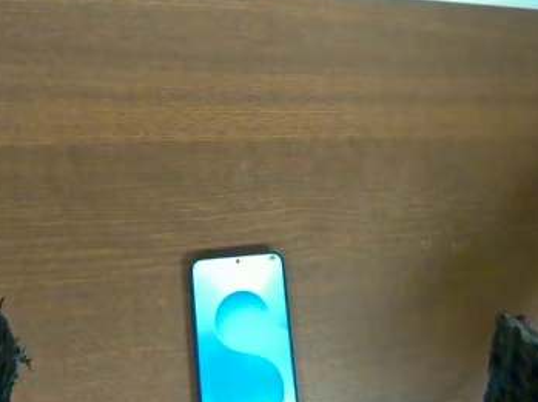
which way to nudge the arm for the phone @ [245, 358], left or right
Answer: It's left for the phone @ [245, 358].
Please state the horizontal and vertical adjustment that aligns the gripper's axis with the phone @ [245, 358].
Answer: The gripper should go 0.5 in left and 8.9 in down.
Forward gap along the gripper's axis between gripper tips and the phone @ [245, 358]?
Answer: 8.2 in forward.
